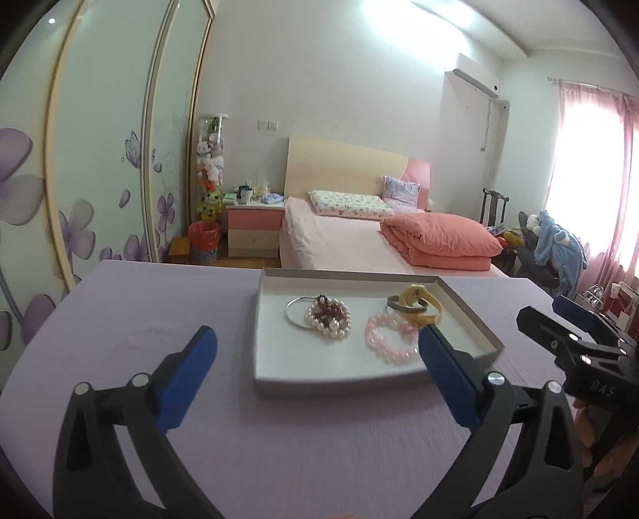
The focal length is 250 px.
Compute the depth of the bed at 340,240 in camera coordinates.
Estimated at 144 centimetres.

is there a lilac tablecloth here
yes

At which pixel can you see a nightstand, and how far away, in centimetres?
254,230, 190 centimetres

